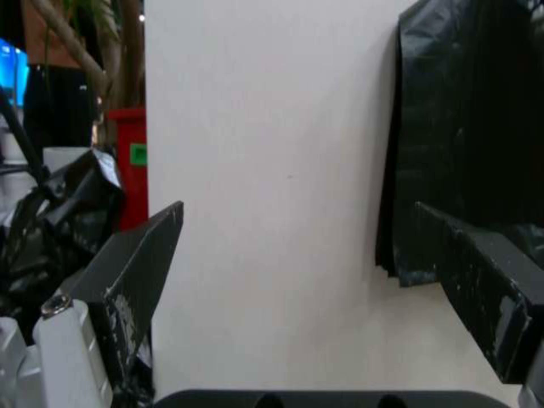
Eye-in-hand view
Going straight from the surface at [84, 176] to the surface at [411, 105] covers 27.0 inches.
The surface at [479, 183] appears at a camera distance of 16.0 inches.
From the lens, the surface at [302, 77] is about 18.3 inches away.
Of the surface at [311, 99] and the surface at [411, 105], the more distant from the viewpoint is the surface at [311, 99].
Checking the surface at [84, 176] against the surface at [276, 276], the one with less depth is the surface at [276, 276].
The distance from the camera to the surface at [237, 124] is 19.3 inches.
